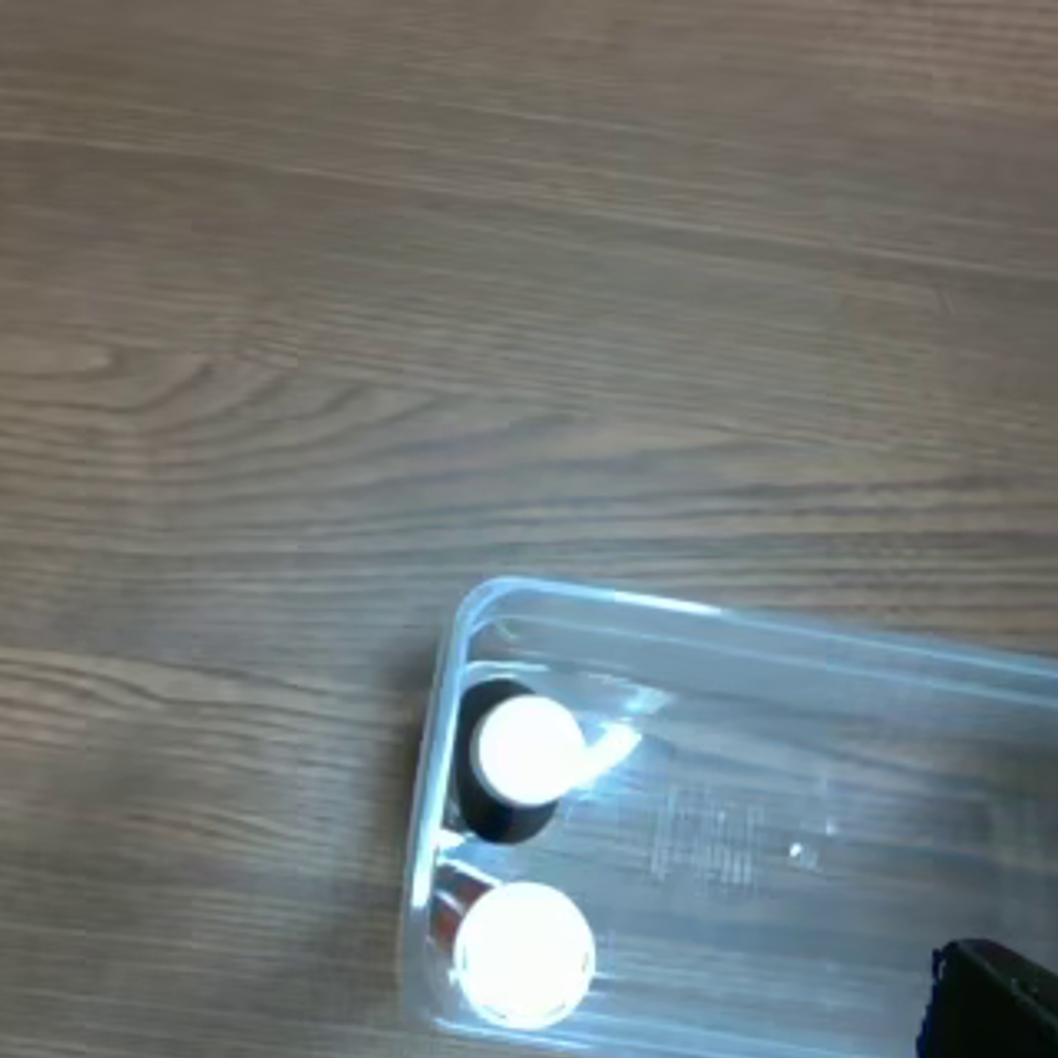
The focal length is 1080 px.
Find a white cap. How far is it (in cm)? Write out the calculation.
Position in the image: (524, 940)
Opposite edges: (524, 884), (524, 1026)
Size in the image = 1026 - 884 = 142 px
True size ≈ 3.3 cm
Distance from the camera = focal length · true size / size in the image = 1080 · 3.3 / 142 = 25.1 cm
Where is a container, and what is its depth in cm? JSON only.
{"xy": [861, 795], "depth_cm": 41.9}
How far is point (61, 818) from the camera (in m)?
0.388
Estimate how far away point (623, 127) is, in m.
0.470
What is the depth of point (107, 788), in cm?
39.2
